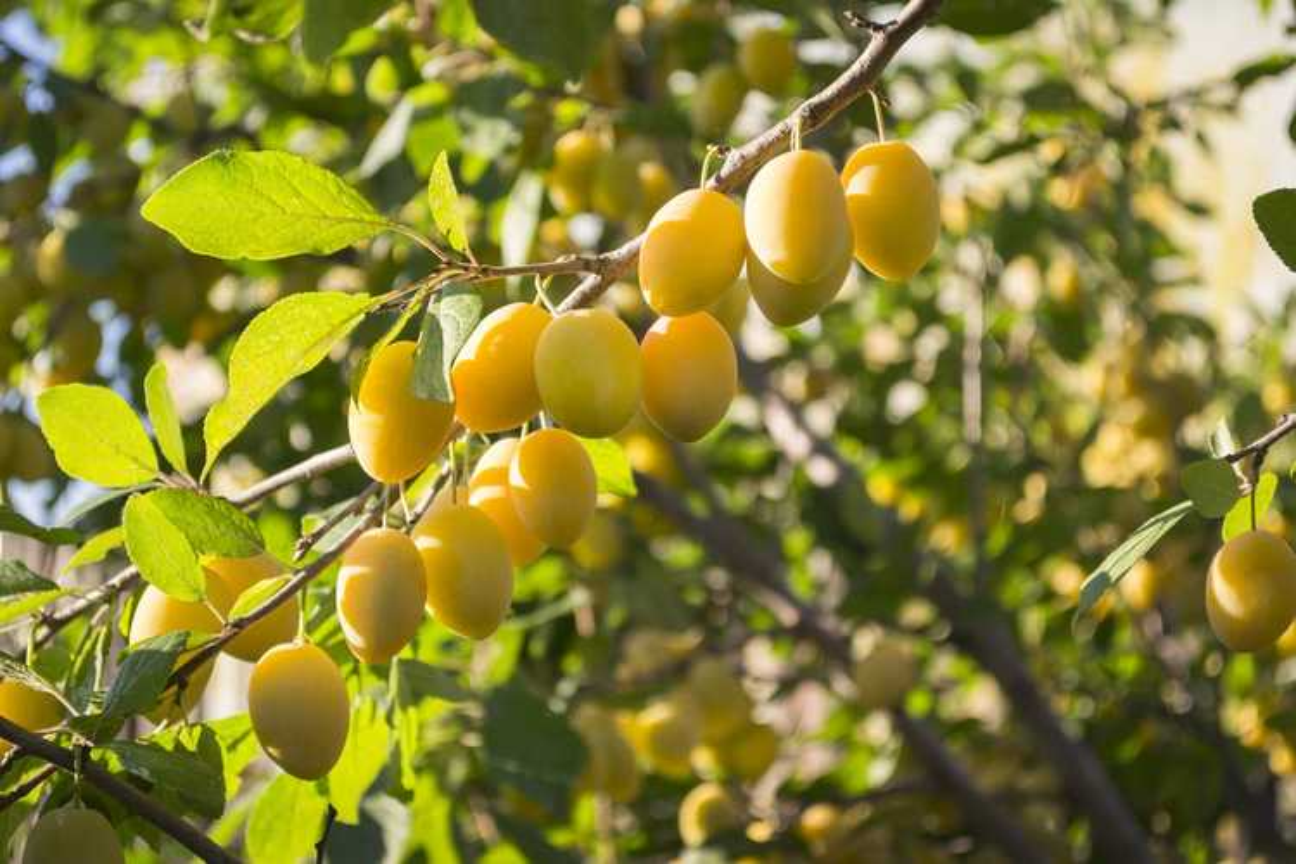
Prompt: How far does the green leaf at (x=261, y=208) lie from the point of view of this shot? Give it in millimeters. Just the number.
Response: 541

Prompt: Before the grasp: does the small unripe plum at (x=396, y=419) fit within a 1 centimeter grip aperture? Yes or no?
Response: No

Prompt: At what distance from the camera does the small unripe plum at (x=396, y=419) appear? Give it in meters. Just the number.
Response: 0.53

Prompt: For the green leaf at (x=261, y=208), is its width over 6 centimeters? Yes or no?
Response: No

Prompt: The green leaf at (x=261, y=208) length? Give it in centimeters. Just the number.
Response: 6

